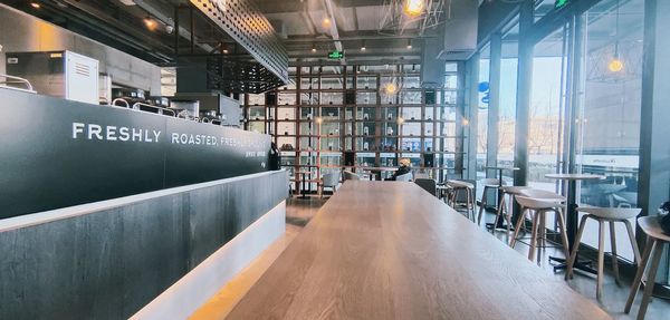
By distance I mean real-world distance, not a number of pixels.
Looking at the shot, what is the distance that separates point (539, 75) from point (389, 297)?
19.4ft

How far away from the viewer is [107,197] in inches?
81.8

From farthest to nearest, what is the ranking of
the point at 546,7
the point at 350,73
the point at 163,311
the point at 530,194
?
the point at 350,73, the point at 546,7, the point at 530,194, the point at 163,311

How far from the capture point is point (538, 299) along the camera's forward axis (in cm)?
79

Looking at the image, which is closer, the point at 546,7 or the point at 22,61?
the point at 22,61

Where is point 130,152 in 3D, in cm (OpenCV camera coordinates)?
(-136, -5, 226)

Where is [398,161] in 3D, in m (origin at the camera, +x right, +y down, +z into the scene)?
(1.84, 0.03, 9.91)

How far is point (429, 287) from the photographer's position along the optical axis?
33.5 inches

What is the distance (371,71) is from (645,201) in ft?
24.8

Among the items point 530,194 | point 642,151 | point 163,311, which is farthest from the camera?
point 530,194

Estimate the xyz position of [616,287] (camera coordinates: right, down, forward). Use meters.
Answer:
(2.77, 1.25, 3.34)

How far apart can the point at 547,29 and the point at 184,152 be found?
5333 millimetres

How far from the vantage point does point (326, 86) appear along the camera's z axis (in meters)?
11.9

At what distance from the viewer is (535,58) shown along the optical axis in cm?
557

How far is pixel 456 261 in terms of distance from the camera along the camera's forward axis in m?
1.04

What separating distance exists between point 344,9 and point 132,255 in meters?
6.27

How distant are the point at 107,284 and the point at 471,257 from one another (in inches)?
71.8

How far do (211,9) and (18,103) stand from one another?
259cm

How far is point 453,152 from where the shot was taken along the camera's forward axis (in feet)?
30.2

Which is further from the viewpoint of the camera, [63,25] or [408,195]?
[63,25]

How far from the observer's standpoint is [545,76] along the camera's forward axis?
535 cm

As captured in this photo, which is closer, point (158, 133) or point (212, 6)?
point (158, 133)

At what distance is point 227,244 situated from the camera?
3.67 meters
